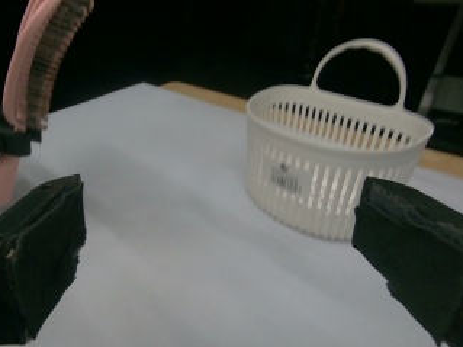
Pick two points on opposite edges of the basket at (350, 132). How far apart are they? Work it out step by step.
Actual span ~ 16.0 cm
Edge pixels: (252, 195), (402, 107)
Span in the image = sqrt((402 - 252)**2 + (195 - 107)**2) = 174 px
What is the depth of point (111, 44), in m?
1.340
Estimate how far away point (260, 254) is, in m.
0.283
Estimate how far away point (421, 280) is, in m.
0.067
